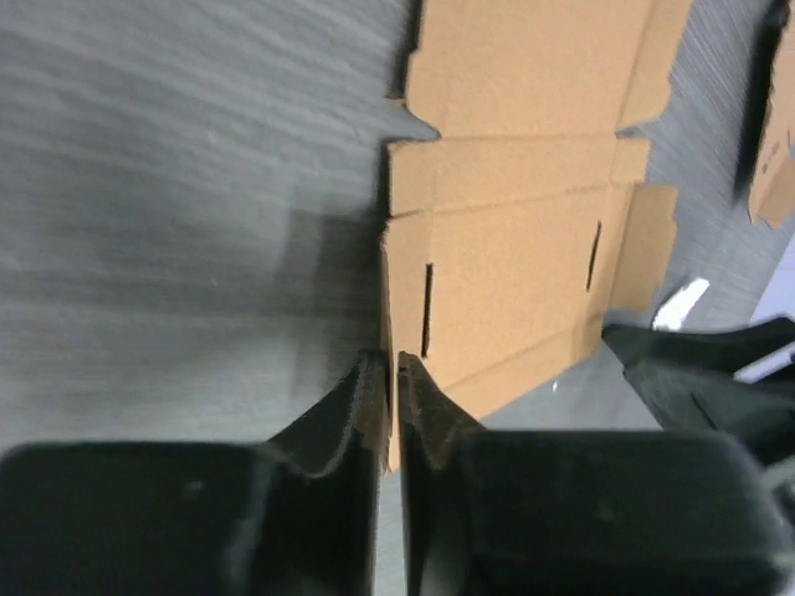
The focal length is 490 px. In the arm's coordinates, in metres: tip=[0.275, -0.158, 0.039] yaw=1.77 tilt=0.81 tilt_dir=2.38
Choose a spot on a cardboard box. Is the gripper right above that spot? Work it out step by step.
Cardboard box: at (526, 229)
Where the gripper would land: (336, 328)
Error right in the image ≈ 0.097 m
Error up in the image ≈ 0.017 m
Image right, in the arm's axes = (cos(yaw), sin(yaw)) = (cos(1.77), sin(1.77)) = (-0.198, 0.980)
Image up, in the arm's axes = (-sin(yaw), cos(yaw)) = (-0.980, -0.198)
Move = error right * image right + error up * image up = 0.097 * (-0.198, 0.980) + 0.017 * (-0.980, -0.198) = (-0.036, 0.092) m
Goal = tip + move = (0.275, -0.158) + (-0.036, 0.092) = (0.239, -0.066) m
Distance to move = sqrt((-0.036)^2 + 0.092^2) = 0.099 m
Lined up (within 0.02 m)? 0.099 >= 0.02, so no
